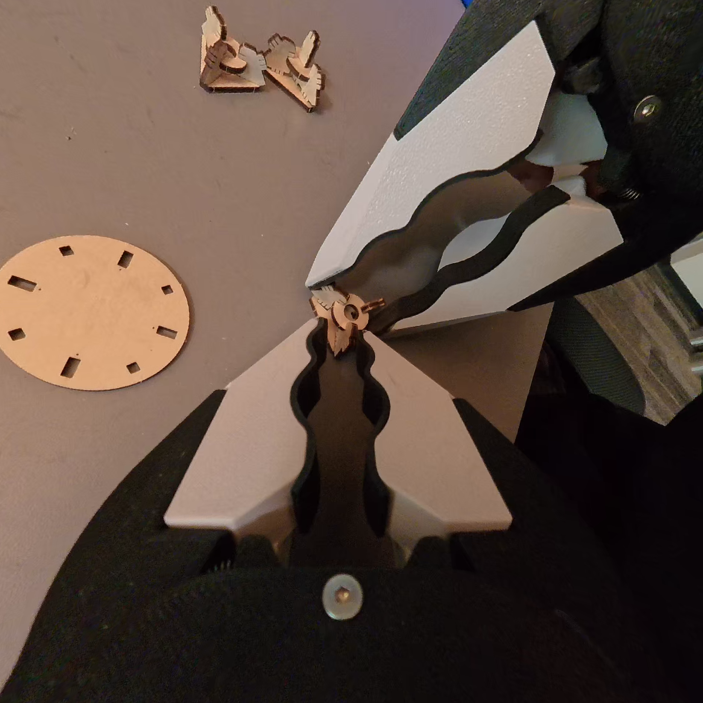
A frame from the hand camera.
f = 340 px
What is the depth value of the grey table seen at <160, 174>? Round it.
14 cm
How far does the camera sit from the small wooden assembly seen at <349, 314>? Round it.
15 cm
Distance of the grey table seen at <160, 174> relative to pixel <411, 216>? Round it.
10 cm
